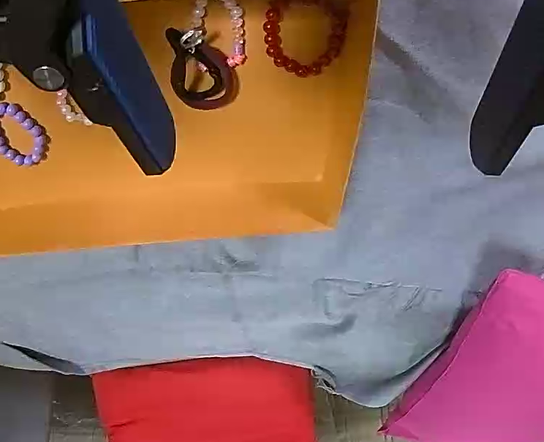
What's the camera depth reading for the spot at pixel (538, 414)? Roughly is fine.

Approximately 0.47 metres.

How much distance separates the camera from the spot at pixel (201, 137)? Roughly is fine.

Approximately 0.36 metres.

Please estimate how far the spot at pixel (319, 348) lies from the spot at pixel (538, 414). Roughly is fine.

Approximately 0.32 metres.

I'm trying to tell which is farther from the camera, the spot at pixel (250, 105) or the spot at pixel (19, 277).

The spot at pixel (19, 277).

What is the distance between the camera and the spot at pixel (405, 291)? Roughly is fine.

Approximately 0.52 metres.

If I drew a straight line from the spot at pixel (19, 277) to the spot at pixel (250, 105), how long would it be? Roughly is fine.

Approximately 0.34 metres.

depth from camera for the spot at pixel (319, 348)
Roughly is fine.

Approximately 0.60 metres.

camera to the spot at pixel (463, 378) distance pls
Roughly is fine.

Approximately 0.47 metres.

